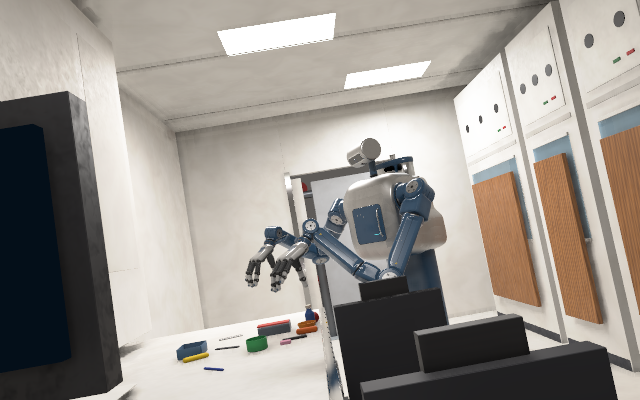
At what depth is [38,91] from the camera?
6.954ft

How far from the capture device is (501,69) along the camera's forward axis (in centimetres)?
429.2

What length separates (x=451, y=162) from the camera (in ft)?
19.84

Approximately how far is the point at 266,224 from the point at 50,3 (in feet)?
12.60

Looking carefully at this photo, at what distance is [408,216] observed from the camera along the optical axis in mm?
2142

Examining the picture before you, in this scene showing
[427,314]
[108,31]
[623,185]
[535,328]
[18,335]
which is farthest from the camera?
[535,328]

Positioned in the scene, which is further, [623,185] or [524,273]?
[524,273]

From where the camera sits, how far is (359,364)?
6.159 feet

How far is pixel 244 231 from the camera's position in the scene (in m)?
5.92

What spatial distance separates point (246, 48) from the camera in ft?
12.75

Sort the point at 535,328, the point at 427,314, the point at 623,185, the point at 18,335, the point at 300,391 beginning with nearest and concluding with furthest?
the point at 18,335 < the point at 300,391 < the point at 427,314 < the point at 623,185 < the point at 535,328

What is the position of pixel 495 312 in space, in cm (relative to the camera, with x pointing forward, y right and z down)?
(574.4, 214.0, 137.2)

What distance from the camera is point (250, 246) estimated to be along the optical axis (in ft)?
19.36

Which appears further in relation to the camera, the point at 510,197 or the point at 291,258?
the point at 510,197

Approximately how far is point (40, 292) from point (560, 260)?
12.249 ft

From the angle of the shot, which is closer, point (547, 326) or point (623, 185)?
point (623, 185)

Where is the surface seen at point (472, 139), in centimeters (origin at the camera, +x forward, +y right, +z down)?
(525.0, 169.9, -67.4)

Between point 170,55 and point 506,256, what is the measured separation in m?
3.67

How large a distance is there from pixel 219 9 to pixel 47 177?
8.548ft

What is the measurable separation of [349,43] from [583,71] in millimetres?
1906

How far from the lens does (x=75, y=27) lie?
2.64 meters

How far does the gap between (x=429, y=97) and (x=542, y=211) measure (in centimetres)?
260.3

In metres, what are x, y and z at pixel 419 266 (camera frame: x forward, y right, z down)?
(2.426, 0.512, 0.342)
